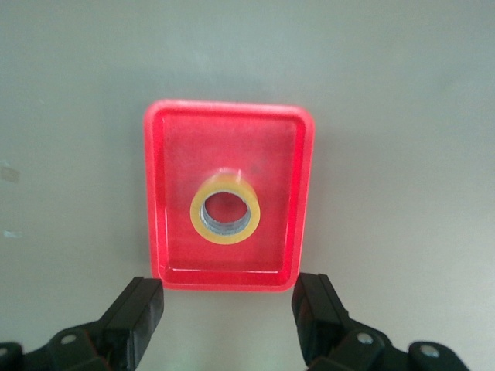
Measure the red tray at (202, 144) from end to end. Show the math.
Physical size ≈ 33.0 cm
Edges: (222, 289), (229, 102)
Apparent size = √((229 − 222)² + (289 − 102)²) = 187 px
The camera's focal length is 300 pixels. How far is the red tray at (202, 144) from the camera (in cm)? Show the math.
Distance from the camera = focal length × physical size ÷ apparent size = 300 × 33.0 ÷ 187 = 52.9 cm
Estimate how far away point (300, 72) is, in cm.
46.9
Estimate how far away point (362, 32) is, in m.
0.455
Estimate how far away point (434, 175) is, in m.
0.525
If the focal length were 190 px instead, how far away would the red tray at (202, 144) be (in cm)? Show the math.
Distance from the camera = focal length × physical size ÷ apparent size = 190 × 33.0 ÷ 187 = 33.5 cm
